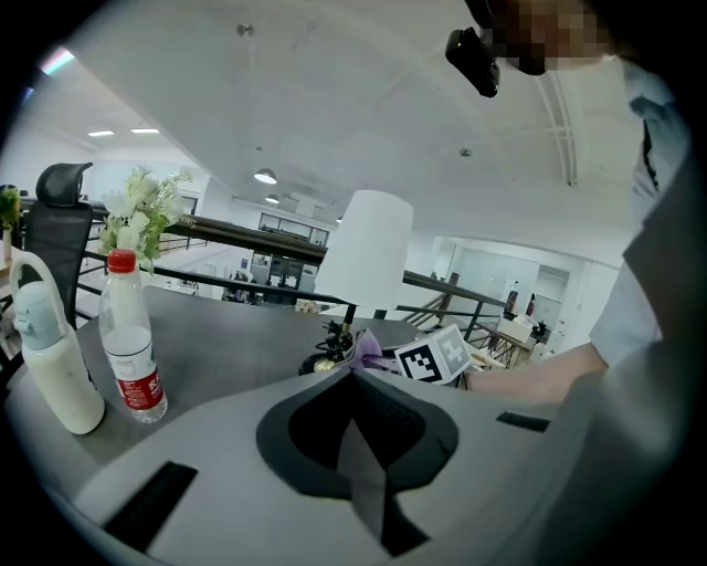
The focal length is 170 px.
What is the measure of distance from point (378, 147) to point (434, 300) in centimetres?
354.5

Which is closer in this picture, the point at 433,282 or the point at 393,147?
the point at 433,282

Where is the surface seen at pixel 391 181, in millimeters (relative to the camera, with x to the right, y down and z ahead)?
(1037, -2730, 4046)

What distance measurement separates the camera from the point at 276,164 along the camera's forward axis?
386.7cm

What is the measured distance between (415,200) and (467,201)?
148.6 centimetres

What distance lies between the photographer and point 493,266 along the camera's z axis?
13.030 feet

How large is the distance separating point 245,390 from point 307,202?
6.46 m

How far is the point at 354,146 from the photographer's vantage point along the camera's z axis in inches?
119.74

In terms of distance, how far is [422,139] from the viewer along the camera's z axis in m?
2.41

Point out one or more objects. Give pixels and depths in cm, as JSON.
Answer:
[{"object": "lamp", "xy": [363, 255], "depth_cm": 23.9}]

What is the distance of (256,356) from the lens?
0.33m

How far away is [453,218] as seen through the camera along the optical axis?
3323 millimetres

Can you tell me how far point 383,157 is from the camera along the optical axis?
322.1 centimetres

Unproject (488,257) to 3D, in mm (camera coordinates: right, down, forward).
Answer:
(4042, -758, 4130)

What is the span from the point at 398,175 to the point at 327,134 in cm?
194.7

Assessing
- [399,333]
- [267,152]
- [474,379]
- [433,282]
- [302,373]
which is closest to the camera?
[474,379]

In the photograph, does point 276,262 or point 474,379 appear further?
point 276,262

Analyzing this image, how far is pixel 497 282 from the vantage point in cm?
379.8
